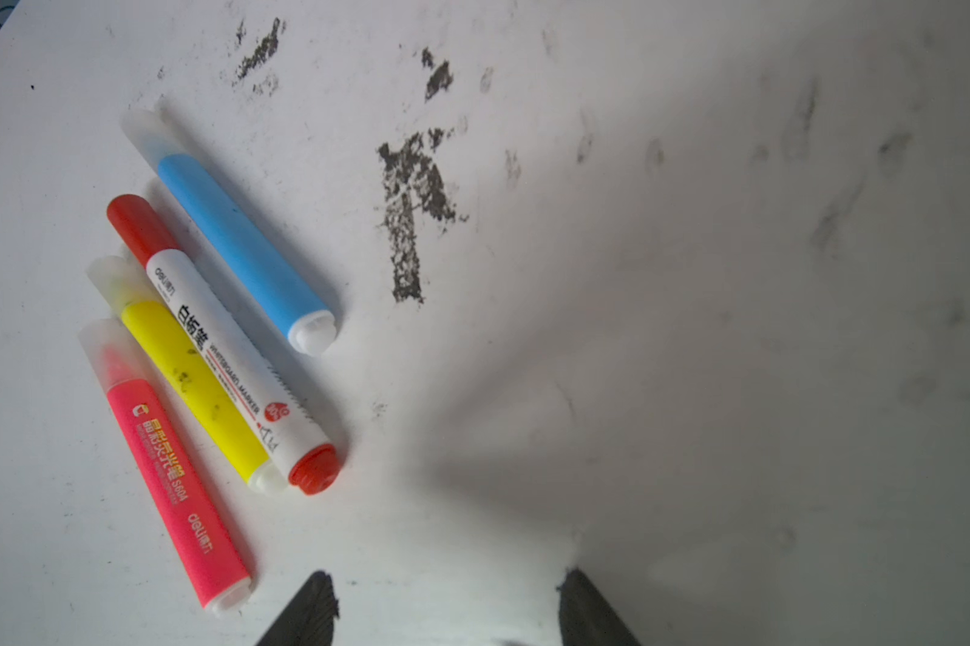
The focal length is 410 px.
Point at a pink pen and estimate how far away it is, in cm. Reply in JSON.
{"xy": [221, 580], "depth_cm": 13.9}
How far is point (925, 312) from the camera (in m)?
0.07
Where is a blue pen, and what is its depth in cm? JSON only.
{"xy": [294, 307], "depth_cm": 12.2}
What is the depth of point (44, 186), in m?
0.23
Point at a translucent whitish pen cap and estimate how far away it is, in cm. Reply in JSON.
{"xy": [152, 137], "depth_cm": 16.0}
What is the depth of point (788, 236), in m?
0.08
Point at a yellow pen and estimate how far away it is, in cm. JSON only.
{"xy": [124, 286], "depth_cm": 16.9}
